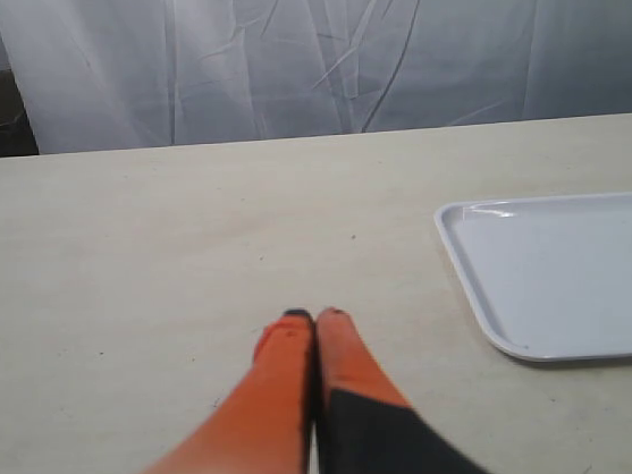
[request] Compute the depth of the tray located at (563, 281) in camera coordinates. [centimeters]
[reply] It's about 43.4cm away.
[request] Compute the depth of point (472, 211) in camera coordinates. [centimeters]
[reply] It's about 52.0cm away.
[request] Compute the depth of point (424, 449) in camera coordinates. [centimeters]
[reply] It's about 7.3cm away.
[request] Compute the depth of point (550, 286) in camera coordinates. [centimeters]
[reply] It's about 43.0cm away.
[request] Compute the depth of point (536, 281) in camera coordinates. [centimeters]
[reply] It's about 43.6cm away.
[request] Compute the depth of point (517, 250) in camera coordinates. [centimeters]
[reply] It's about 46.9cm away.
